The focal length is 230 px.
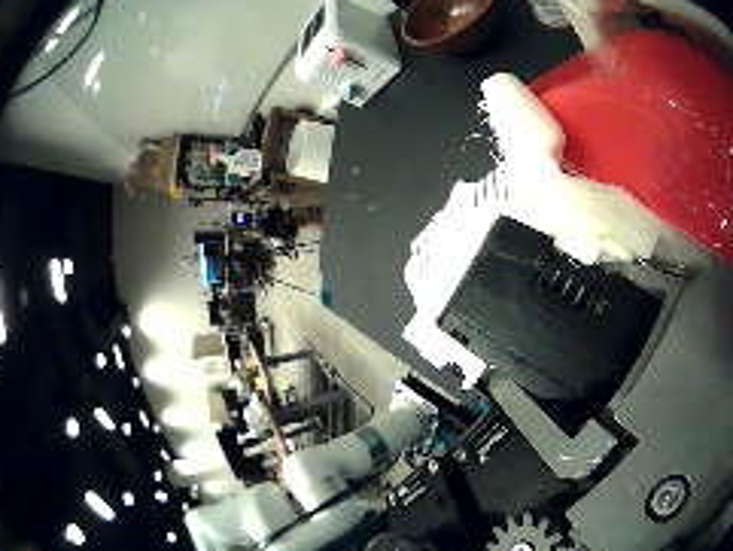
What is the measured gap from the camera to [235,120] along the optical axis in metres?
1.277

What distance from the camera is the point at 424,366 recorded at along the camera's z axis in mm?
387

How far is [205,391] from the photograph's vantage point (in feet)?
14.971

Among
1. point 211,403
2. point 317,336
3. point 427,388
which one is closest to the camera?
point 427,388

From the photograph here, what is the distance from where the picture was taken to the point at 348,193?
0.557m

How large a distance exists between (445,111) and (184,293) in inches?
237.48

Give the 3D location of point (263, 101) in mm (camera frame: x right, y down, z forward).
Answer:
(-611, -982, 1063)

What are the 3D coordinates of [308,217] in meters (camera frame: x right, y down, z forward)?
(-0.502, -0.495, 1.943)

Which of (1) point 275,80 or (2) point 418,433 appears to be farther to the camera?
(1) point 275,80

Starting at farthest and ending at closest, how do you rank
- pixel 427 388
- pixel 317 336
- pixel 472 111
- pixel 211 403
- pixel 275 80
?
pixel 211 403
pixel 317 336
pixel 275 80
pixel 427 388
pixel 472 111

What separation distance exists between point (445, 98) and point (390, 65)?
0.165m

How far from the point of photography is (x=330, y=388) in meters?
2.349

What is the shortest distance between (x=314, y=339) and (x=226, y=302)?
3.554m

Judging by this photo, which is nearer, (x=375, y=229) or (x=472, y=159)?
(x=472, y=159)

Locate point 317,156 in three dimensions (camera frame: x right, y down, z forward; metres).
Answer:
(-0.235, -0.552, 1.003)

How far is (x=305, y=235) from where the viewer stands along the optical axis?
2.824m

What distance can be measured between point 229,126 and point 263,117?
437 mm

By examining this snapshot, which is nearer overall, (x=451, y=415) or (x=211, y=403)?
(x=451, y=415)

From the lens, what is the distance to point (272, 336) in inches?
167.84

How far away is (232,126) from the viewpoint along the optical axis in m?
1.376

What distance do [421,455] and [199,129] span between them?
227.8 cm

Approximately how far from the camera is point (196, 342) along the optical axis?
437.4cm

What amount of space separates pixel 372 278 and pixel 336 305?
7.09 inches
